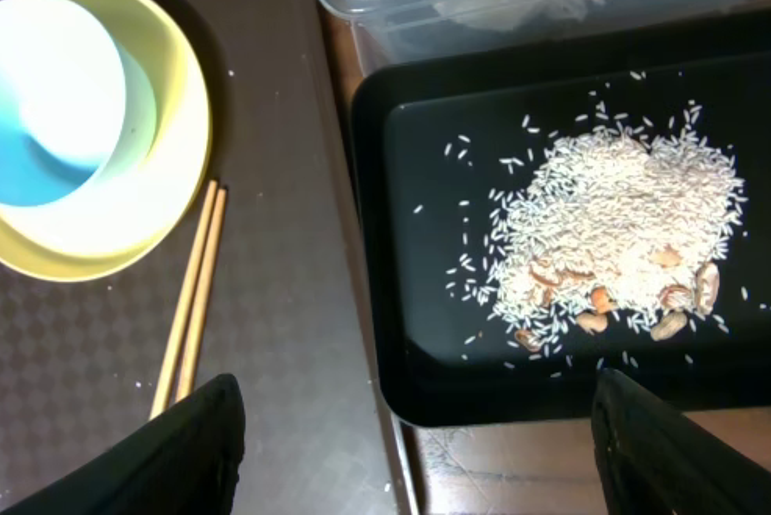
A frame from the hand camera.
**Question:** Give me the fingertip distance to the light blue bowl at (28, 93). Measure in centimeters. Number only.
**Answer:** 35.3

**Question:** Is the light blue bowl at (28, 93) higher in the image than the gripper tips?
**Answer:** yes

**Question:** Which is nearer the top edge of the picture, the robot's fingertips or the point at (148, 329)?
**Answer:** the point at (148, 329)

